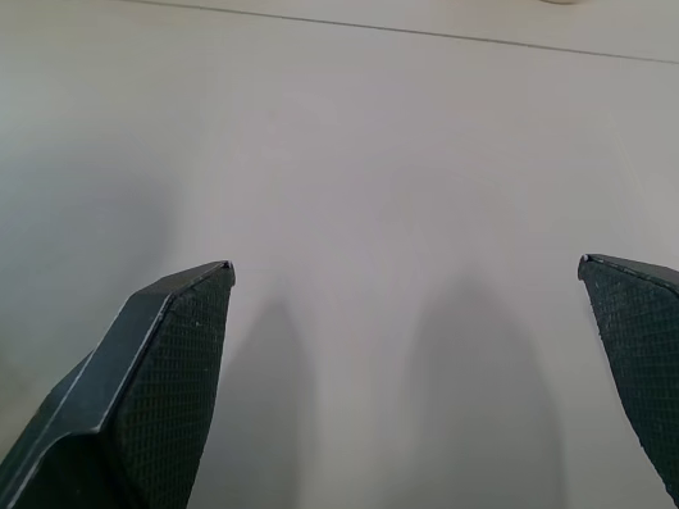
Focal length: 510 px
From the camera's viewpoint, is the spot at (153, 351) closer in than the spot at (315, 23)?
Yes.
Please tell me the depth of the spot at (340, 344) as seen from the camera.
About 118 mm.
Does the spot at (356, 33) or the spot at (427, 295) sit farther from the camera?
The spot at (356, 33).
Is the spot at (350, 309) nearer the camera than the spot at (172, 183) is?
Yes.
